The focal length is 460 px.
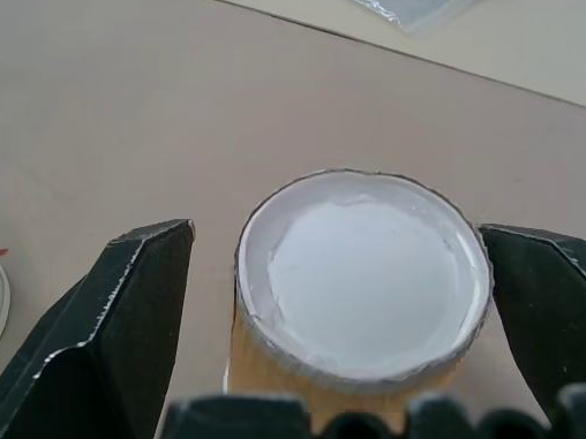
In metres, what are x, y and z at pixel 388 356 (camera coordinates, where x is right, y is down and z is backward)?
(0.017, 0.024, -0.078)

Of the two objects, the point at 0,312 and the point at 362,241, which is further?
the point at 0,312

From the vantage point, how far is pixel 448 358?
0.081 metres

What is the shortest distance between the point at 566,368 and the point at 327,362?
0.038 m

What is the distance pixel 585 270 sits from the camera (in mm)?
68

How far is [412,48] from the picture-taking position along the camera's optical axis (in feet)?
0.964

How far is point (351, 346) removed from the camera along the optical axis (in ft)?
0.258

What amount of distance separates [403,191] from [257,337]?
0.161ft

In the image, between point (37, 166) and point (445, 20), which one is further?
point (445, 20)

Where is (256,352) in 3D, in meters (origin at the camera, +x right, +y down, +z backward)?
(-0.007, 0.024, -0.084)

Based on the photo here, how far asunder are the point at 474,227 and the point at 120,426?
0.079 metres

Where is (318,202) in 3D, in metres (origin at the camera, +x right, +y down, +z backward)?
(0.006, -0.004, -0.103)

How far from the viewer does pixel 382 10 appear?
319 millimetres

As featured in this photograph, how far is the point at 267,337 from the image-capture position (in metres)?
0.079

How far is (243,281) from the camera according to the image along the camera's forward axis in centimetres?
9.1

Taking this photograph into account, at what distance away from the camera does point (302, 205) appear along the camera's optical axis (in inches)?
4.00

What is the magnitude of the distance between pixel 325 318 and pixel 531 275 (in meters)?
0.038

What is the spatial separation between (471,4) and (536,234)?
314 millimetres

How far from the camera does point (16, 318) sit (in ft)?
0.555

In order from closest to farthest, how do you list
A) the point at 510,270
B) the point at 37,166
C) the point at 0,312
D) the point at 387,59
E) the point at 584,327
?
the point at 584,327, the point at 510,270, the point at 0,312, the point at 37,166, the point at 387,59

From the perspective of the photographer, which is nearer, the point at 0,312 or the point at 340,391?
the point at 340,391

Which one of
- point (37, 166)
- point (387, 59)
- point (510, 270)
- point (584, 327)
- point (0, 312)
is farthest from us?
point (387, 59)
